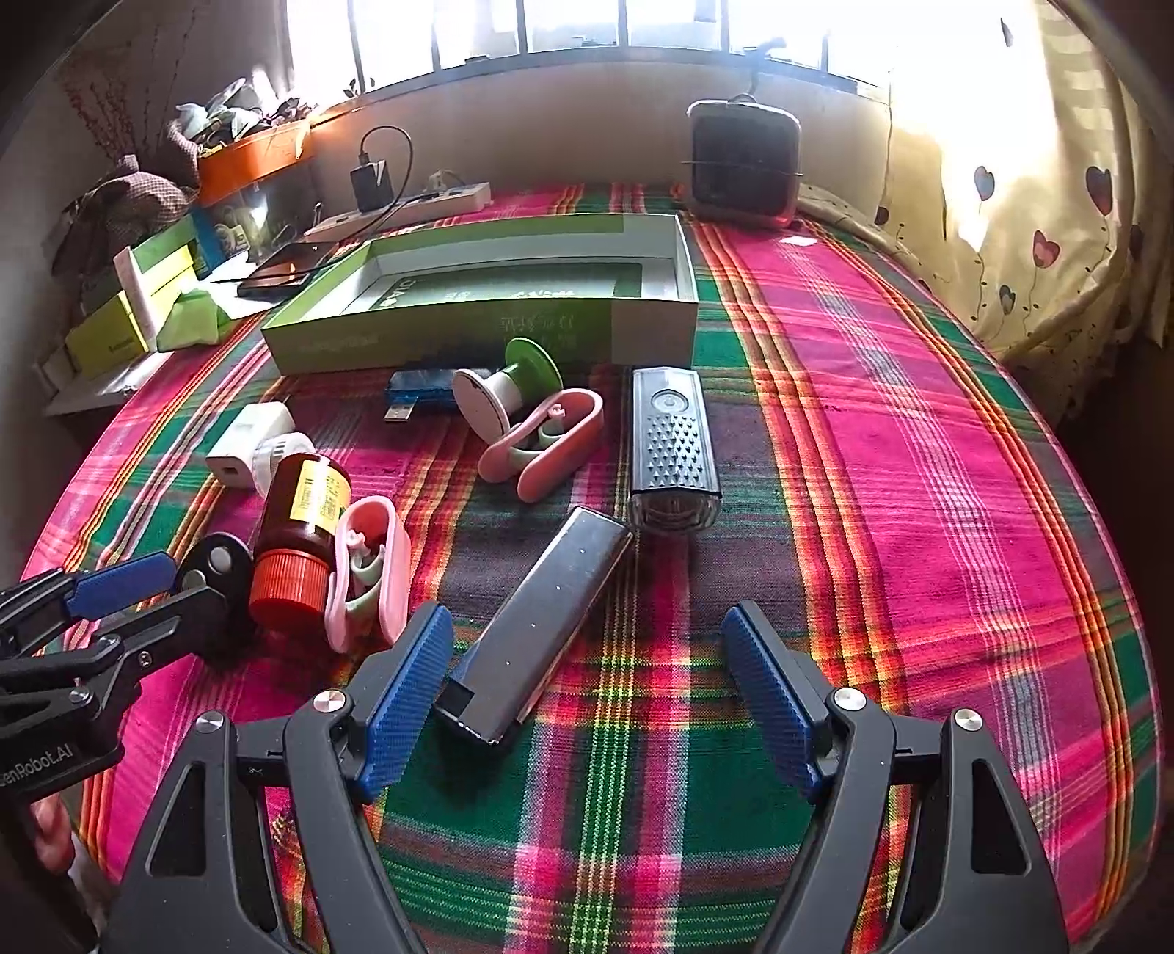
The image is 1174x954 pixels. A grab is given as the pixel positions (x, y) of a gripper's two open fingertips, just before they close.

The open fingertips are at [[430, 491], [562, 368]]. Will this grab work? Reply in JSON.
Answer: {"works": true}

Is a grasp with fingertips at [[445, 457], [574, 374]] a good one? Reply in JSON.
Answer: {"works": true}

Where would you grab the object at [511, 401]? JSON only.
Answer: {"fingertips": [[459, 489], [569, 380]]}

